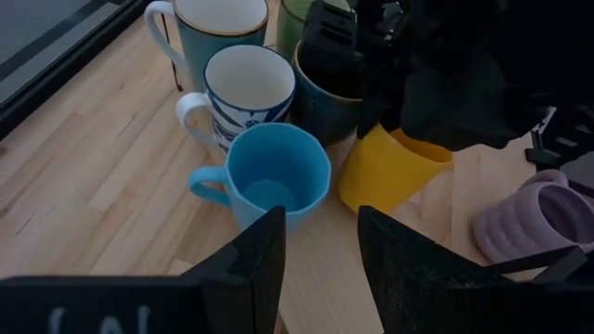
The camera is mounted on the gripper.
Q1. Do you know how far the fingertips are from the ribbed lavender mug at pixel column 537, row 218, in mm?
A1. About 332 mm.

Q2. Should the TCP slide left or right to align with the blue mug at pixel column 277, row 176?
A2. Looks like left.

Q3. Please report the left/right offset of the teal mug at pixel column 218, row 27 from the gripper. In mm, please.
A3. Estimate: 85 mm to the left.

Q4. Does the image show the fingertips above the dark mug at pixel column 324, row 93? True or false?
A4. False.

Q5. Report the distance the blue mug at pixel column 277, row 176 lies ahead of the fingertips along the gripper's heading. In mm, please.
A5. That'd be 206 mm.

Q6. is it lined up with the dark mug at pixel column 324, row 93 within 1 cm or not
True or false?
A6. False

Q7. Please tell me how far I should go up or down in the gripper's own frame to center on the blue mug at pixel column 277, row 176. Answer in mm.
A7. Move 62 mm down.

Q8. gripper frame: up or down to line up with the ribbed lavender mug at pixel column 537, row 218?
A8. Go down.

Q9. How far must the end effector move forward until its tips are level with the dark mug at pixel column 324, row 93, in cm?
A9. Looks like 18.2 cm.

